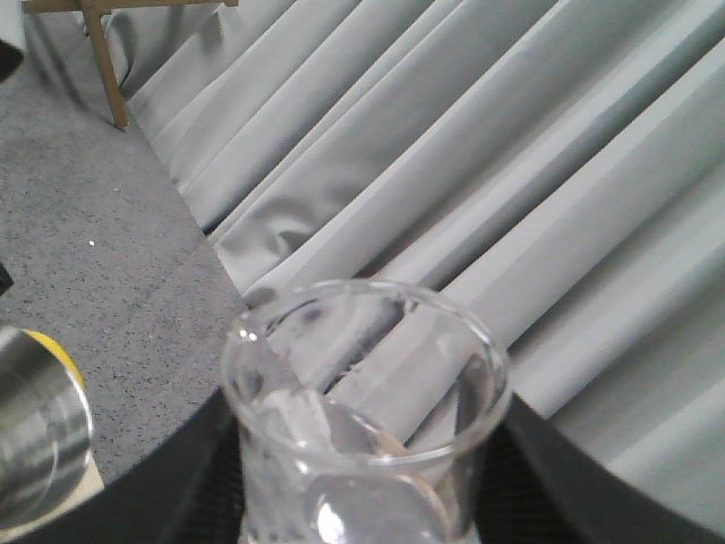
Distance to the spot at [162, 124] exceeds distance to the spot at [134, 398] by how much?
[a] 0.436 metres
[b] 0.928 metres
a
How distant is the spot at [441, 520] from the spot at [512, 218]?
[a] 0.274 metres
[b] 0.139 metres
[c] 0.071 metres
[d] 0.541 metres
d
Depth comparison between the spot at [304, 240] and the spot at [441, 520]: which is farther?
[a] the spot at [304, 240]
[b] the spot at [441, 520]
a
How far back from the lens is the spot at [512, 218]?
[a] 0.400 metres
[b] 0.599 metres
b
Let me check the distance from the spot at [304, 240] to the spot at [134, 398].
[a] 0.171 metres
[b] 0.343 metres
b
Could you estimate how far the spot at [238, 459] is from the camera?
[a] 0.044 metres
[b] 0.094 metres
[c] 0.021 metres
b
